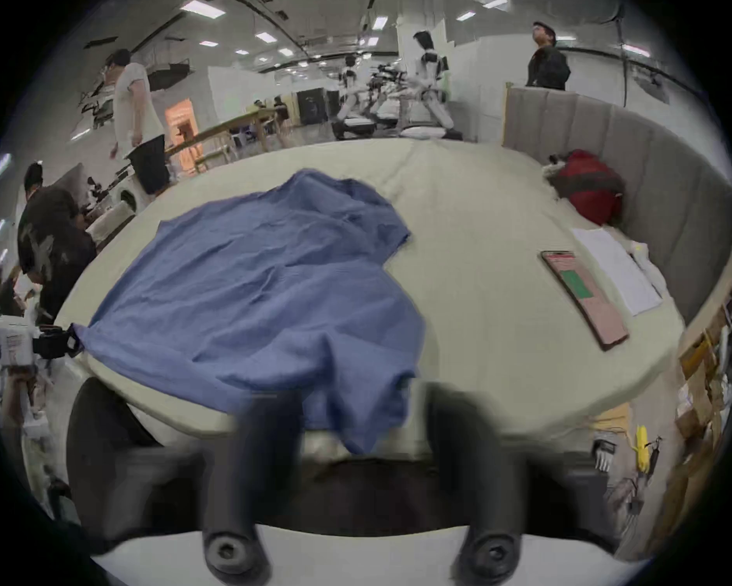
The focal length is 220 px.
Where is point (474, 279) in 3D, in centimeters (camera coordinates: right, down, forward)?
(12.2, -1.5, 23.0)

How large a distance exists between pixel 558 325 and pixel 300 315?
0.272m

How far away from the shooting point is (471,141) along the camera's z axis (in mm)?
2527

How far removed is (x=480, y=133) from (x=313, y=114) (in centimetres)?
578.6

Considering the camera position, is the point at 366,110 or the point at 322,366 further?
the point at 366,110

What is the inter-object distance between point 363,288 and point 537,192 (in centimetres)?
55.0

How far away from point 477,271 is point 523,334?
9.2 cm

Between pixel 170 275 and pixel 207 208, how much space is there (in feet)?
0.809

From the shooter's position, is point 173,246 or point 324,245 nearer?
point 324,245

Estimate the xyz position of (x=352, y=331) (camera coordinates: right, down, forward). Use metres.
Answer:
(-0.012, 0.032, 0.183)

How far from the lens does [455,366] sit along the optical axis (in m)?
0.166

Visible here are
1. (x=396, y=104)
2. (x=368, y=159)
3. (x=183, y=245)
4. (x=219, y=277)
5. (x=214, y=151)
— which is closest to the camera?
(x=219, y=277)

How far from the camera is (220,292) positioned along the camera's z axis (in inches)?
9.11

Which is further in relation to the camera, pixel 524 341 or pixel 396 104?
pixel 396 104

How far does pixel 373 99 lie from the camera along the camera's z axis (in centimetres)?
348.0

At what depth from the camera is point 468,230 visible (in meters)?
0.298

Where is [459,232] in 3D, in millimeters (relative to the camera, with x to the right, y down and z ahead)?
(136, -88, 295)

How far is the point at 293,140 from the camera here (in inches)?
161.62

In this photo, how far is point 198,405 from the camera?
15.1 centimetres

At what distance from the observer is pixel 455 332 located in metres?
0.188

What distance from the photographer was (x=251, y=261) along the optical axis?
0.268m

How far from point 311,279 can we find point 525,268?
0.873 ft

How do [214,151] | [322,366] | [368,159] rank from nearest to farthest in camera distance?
[322,366] < [368,159] < [214,151]
